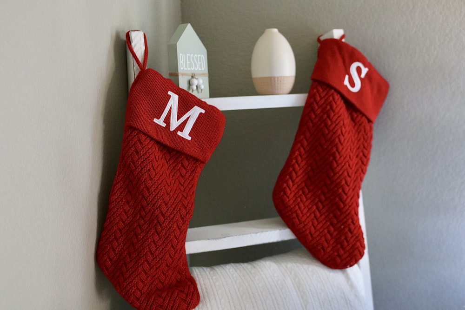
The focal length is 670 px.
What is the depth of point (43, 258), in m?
0.95
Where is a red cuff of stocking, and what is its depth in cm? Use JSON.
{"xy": [174, 116], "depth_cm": 120.0}
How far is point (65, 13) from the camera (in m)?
1.01
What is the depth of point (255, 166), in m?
1.58
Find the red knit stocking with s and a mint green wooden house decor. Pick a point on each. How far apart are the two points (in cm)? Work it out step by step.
Red knit stocking with s: at (332, 156), depth ≈ 134.9 cm
Mint green wooden house decor: at (188, 62), depth ≈ 130.3 cm
Offset in the image plane ≈ 34.0 cm
Depth offset = 134.9 - 130.3 = 4.6 cm
Total distance = sqrt(offset in the image plane^2 + depth offset^2) = sqrt(34.0^2 + 4.6^2) = 34.3 cm
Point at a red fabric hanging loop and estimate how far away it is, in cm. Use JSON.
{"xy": [134, 54], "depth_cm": 118.8}
